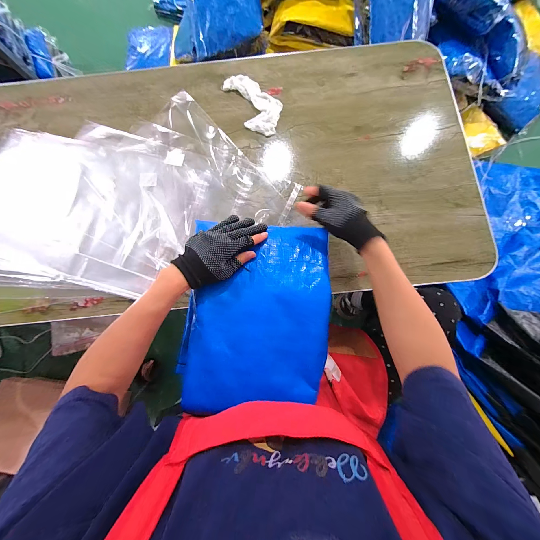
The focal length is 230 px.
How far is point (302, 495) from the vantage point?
7.56 inches

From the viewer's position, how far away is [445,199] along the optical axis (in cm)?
49.5

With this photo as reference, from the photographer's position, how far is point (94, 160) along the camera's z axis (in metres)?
0.524

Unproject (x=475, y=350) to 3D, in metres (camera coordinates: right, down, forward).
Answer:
(0.523, 0.205, 0.582)

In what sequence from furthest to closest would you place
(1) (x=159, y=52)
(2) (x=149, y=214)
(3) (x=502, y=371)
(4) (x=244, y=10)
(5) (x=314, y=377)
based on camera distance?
(1) (x=159, y=52) → (4) (x=244, y=10) → (3) (x=502, y=371) → (2) (x=149, y=214) → (5) (x=314, y=377)

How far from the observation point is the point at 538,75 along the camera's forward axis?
974mm

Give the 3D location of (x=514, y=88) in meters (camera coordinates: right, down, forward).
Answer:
(1.073, -0.799, 1.007)

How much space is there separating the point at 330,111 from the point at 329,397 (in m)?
0.630

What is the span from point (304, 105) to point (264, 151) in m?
0.152

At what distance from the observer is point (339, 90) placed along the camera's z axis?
0.548 metres

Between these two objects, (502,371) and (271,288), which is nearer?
(271,288)

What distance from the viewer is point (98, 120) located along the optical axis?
0.550 meters

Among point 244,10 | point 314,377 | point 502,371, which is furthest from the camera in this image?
point 244,10

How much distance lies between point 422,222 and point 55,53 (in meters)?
1.664

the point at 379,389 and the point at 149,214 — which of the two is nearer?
the point at 379,389

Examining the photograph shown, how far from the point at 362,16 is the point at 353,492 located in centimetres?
107.7

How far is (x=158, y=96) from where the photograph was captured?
55.3 cm

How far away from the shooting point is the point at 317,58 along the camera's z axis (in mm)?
574

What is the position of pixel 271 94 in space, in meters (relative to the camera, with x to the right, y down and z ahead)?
(0.004, -0.417, 0.546)

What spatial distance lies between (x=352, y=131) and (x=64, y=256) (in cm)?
70.2

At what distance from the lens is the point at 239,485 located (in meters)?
0.200

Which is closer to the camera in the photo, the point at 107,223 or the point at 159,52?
the point at 107,223

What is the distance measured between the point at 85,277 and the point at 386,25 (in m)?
1.048
